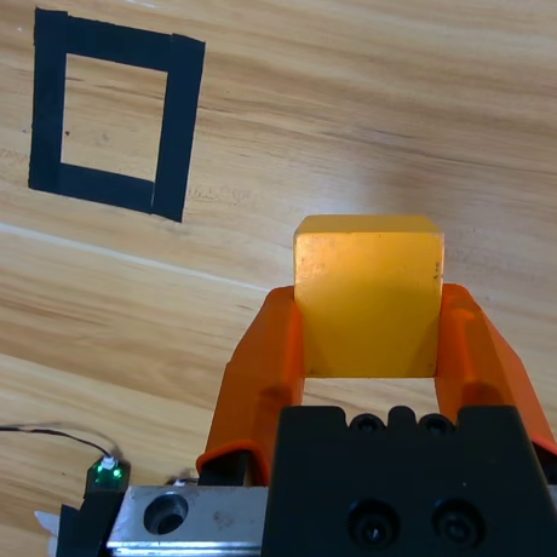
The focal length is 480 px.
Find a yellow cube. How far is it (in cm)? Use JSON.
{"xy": [367, 293], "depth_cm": 13.1}
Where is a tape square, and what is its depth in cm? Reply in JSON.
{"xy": [115, 112], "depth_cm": 27.4}
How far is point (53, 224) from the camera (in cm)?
29.6
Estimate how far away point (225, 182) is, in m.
0.28
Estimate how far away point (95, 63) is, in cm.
27.0
